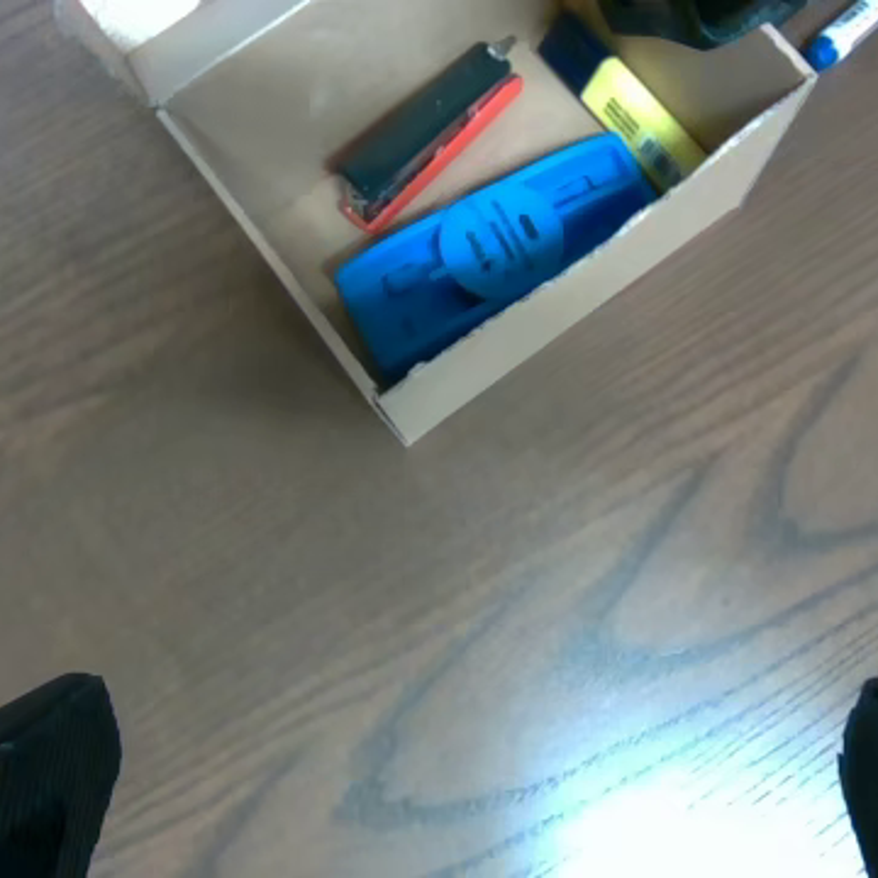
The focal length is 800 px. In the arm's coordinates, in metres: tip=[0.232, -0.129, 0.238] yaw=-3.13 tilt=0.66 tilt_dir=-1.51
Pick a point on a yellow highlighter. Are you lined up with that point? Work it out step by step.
Yellow highlighter: at (593, 71)
Where the gripper would land, going straight down: (488, 636)
Gap right in the image: about 0.048 m
Gap up in the image: about 0.252 m
Image right, in the arm's axes = (cos(yaw), sin(yaw)) = (cos(-3.13), sin(-3.13)) = (-1.000, -0.012)
Image up, in the arm's axes = (-sin(yaw), cos(yaw)) = (0.012, -1.000)
Move = gap right * image right + gap up * image up = 0.048 * (-1.000, -0.012) + 0.252 * (0.012, -1.000) = (-0.045, -0.253) m
New position = tip + move = (0.232, -0.129) + (-0.045, -0.253) = (0.187, -0.382) m
Length of the move = sqrt((-0.045)^2 + (-0.253)^2) = 0.257 m
Lined up (within 0.02 m)? 0.257 >= 0.02, so no
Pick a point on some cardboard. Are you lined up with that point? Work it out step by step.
Cardboard: at (267, 86)
Where the gripper would land, going straight down: (488, 636)
Gap right in the image: about -0.086 m
Gap up in the image: about 0.209 m
Image right, in the arm's axes = (cos(yaw), sin(yaw)) = (cos(-3.13), sin(-3.13)) = (-1.000, -0.012)
Image up, in the arm's axes = (-sin(yaw), cos(yaw)) = (0.012, -1.000)
Move = gap right * image right + gap up * image up = -0.086 * (-1.000, -0.012) + 0.209 * (0.012, -1.000) = (0.089, -0.208) m
New position = tip + move = (0.232, -0.129) + (0.089, -0.208) = (0.321, -0.337) m
Length of the move = sqrt(0.089^2 + (-0.208)^2) = 0.226 m
Lined up (within 0.02 m)? 0.226 >= 0.02, so no
